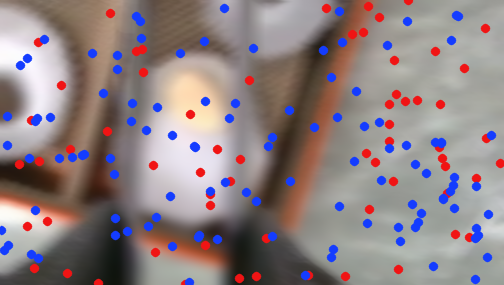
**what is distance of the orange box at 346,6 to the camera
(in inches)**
12.0 inches

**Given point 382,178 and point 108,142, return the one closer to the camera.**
Point 108,142

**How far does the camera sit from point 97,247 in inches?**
4.3 inches

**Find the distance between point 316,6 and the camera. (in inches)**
12.6 inches

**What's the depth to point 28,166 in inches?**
12.7 inches

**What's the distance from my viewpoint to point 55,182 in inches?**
12.8 inches

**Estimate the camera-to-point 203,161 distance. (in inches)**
13.7 inches

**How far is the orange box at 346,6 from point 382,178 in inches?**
4.4 inches

